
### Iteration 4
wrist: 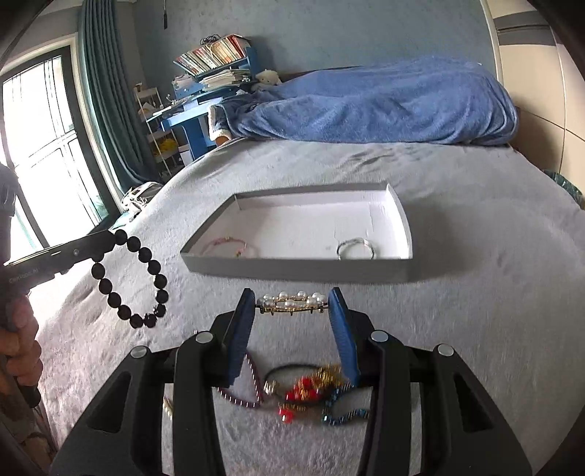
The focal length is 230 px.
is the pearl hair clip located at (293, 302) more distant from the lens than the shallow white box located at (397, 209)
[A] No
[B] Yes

A


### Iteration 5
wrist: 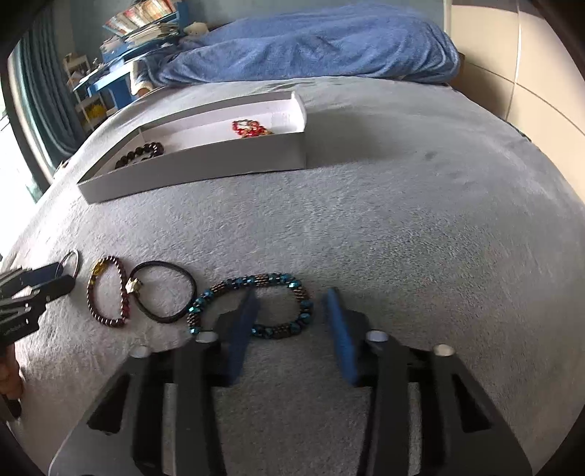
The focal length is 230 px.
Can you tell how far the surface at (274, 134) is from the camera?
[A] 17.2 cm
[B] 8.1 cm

A

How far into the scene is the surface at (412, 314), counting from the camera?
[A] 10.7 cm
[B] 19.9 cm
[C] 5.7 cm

A

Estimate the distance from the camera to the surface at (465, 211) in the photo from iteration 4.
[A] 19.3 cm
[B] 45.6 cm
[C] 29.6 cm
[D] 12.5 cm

C

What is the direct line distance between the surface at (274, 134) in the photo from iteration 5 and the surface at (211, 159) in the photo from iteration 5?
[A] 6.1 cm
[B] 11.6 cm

A

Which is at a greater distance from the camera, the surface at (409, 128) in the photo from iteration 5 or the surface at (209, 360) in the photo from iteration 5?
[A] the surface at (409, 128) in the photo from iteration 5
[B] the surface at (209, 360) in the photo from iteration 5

A

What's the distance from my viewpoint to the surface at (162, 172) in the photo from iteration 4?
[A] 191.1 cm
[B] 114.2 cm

A

